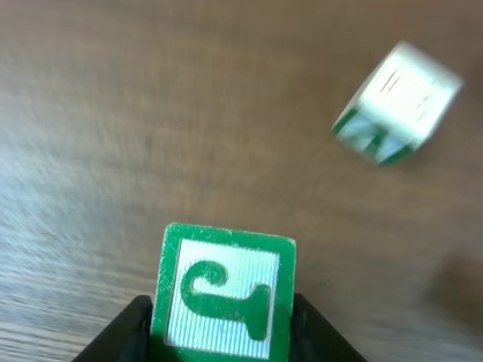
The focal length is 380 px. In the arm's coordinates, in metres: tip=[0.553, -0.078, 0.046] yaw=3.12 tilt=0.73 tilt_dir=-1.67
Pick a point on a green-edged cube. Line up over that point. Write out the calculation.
Green-edged cube: pixel (226, 268)
Where the gripper would land: (217, 315)
Offset right in the image ≈ 0.002 m
Offset up in the image ≈ 0.012 m
Image right, in the arm's axes = (cos(yaw), sin(yaw)) = (cos(3.12), sin(3.12)) = (-1.000, 0.022)
Image up, in the arm's axes = (-sin(yaw), cos(yaw)) = (-0.022, -1.000)
Move = offset right × image right + offset up × image up = 0.002 × (-1.000, 0.022) + 0.012 × (-0.022, -1.000) = (-0.002, -0.012) m
Target = tip + move = (0.553, -0.078) + (-0.002, -0.012) = (0.551, -0.090) m
Length of the move = √((-0.002)² + (-0.012)²) = 0.012 m
Lined up before moving (within 0.02 m)? 0.012 < 0.02, so yes
